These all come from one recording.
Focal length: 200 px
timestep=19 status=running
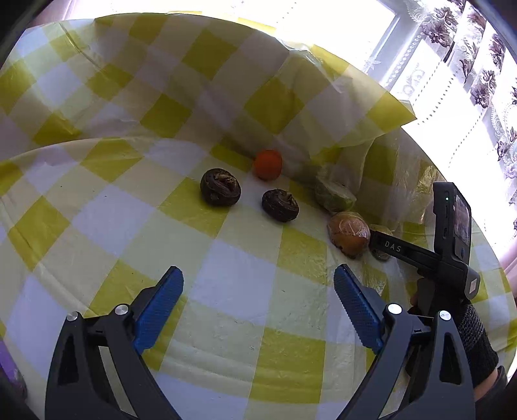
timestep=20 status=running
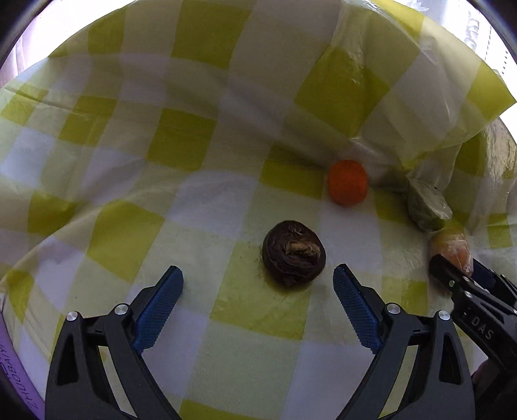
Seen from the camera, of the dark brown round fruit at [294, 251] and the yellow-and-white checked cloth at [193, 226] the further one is the yellow-and-white checked cloth.
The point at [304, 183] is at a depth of 17.4 cm.
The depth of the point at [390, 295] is 11.9 cm.
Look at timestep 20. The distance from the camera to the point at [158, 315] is 7.6 cm.
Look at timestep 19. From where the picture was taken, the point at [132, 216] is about 14.0 cm away.
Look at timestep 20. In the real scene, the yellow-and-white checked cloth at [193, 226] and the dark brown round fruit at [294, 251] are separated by 7.4 cm, point to point.
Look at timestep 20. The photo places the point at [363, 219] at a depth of 15.9 cm.
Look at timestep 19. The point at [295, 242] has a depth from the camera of 20.2 cm.
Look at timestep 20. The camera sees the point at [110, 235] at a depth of 12.4 cm.
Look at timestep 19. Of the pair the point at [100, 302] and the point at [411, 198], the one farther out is the point at [411, 198].
